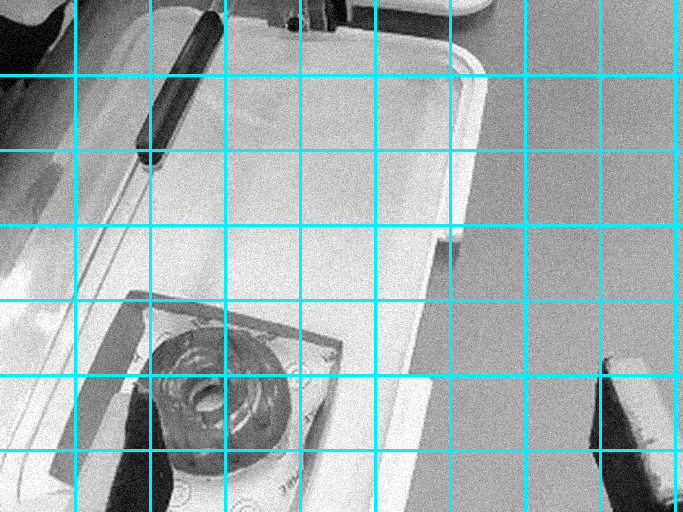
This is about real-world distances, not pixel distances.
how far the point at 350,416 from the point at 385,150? 20.3 centimetres
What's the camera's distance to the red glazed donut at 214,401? 46.5 centimetres
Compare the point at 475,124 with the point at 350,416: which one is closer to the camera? The point at 350,416
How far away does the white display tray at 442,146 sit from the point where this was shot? 57.9 centimetres
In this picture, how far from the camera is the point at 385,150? 58.0 centimetres
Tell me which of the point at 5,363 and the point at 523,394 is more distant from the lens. The point at 523,394
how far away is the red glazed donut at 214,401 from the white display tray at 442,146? 25.1 centimetres
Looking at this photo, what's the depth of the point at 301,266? 53.2 centimetres
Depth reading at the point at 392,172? 56.9 centimetres
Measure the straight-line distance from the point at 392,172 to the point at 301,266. 9.9 centimetres
